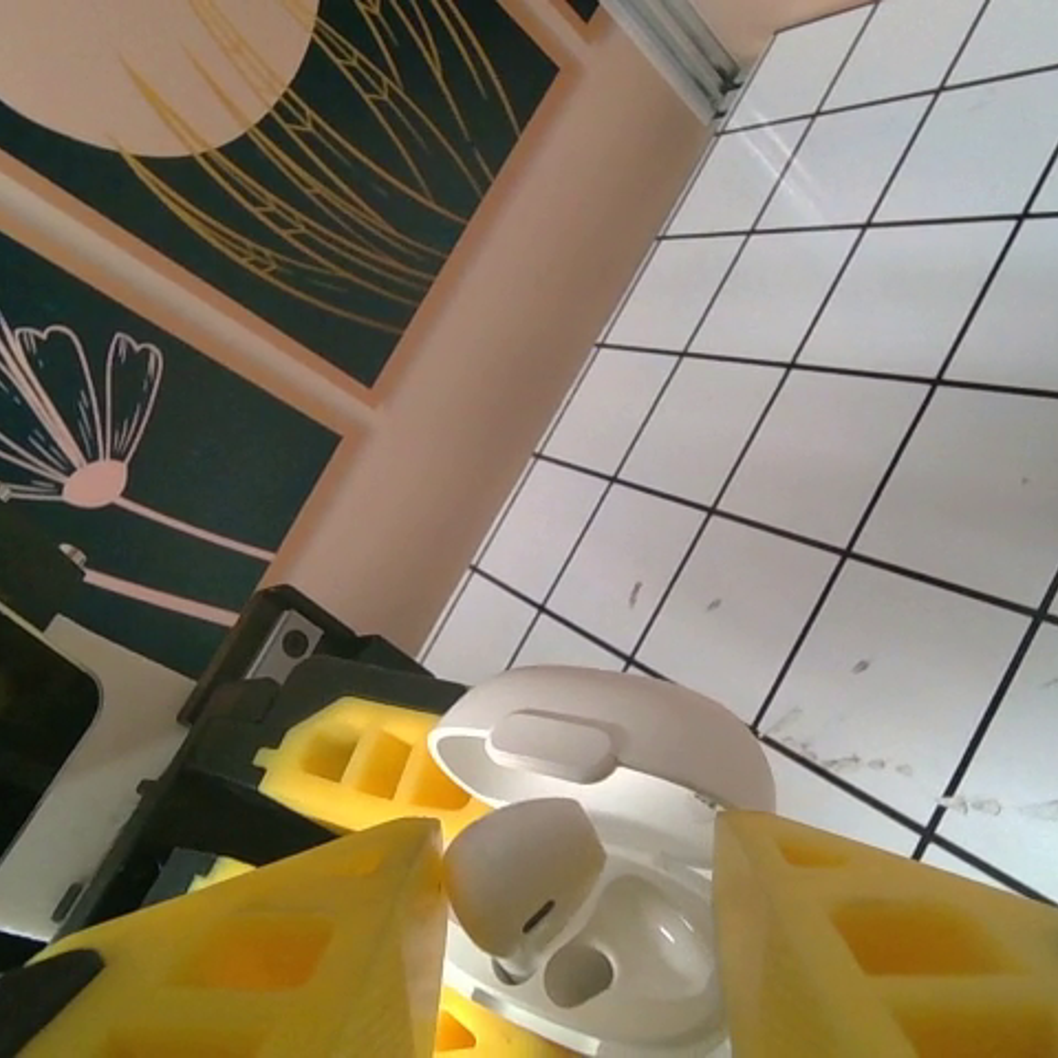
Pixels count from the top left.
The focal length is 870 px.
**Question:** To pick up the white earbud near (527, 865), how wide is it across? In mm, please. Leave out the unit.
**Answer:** 18

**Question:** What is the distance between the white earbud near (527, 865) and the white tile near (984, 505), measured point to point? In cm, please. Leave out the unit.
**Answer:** 36.0

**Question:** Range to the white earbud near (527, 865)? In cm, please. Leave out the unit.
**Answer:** 9.4

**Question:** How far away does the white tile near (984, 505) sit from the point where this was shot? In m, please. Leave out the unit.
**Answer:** 0.393

